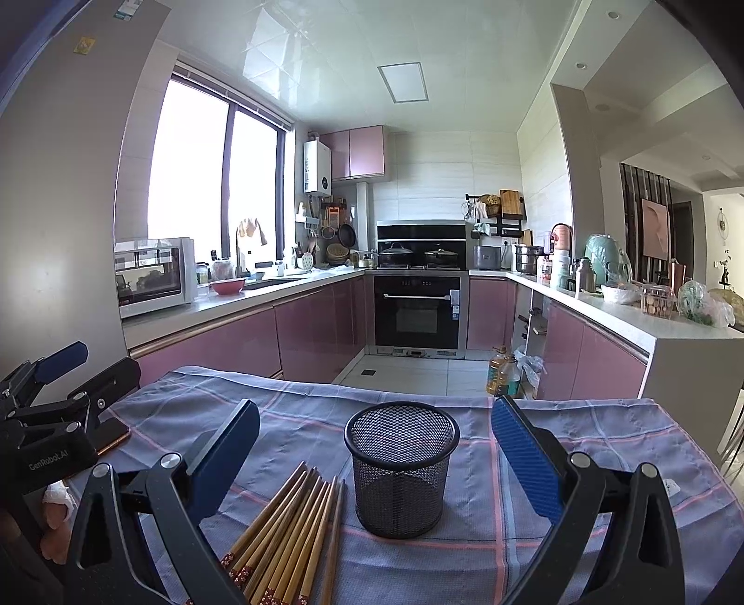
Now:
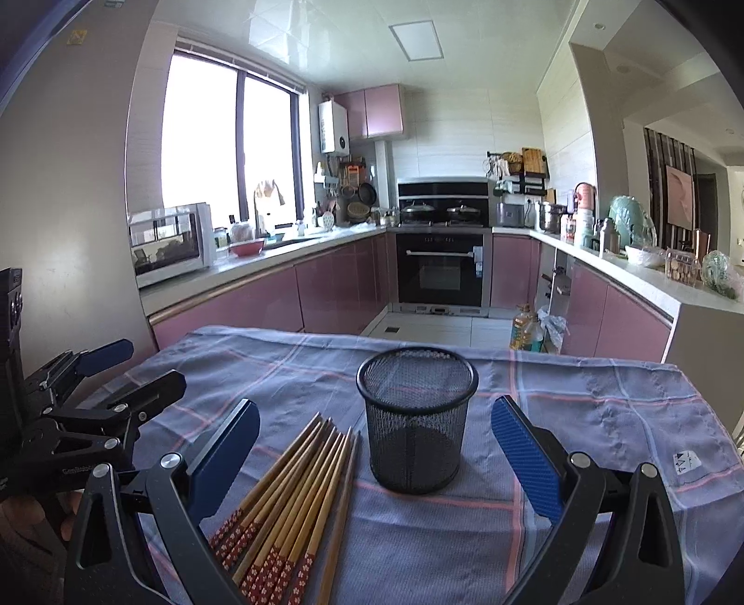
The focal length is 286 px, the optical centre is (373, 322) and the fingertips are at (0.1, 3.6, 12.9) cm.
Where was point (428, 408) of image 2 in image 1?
[413, 463]
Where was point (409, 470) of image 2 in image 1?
[396, 517]
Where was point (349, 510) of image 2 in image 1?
[339, 554]
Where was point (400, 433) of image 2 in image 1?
[387, 485]
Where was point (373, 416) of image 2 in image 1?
[361, 469]
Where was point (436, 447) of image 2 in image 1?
[420, 496]
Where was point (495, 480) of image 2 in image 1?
[478, 523]
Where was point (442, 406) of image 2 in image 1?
[427, 460]
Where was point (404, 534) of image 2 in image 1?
[393, 576]
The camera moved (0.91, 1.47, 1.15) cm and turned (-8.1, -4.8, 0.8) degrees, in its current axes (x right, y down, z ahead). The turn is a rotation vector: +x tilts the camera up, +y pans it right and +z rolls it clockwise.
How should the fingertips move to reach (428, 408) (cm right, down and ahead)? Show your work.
In image 1: (413, 463)
Lens distortion: small
Without the rotation = (413, 463) rotated by (8.1, 4.8, -0.8) degrees = (436, 417)
Shift in y = 417 - 408 = 9 px, too small to triangulate
Depth by eye ≈ 16.6 cm
Right of the camera ≈ 3.3 cm
Down from the camera ≈ 5.3 cm
Offset = (right, down, depth) - fingertips = (3.3, 5.3, 16.6) - (0.1, 3.6, 12.9) = (3.2, 1.7, 3.7) cm
Is that point where the fingertips would close? no
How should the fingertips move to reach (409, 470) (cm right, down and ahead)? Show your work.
In image 1: (396, 517)
Lens distortion: noticeable, but triangulation still works here
Without the rotation = (396, 517) rotated by (8.1, 4.8, -0.8) degrees = (420, 464)
Shift in x = 420 - 409 = 11 px
Pixels from centre = 420 - 373 = 47 px
Depth = (focal length · move right - pixels from centre · move ahead) / shift = (286 · 0.91 - 47 · 1.15) / 11 = (260.26 - 54.05) / 11 = 206.21 / 11 = 18.7 cm
Right of the camera ≈ 2.6 cm
Down from the camera ≈ 10.8 cm
Offset = (right, down, depth) - fingertips = (2.6, 10.8, 18.7) - (0.1, 3.6, 12.9) = (2.5, 7.2, 5.8) cm
Is that point where the fingertips would close? no
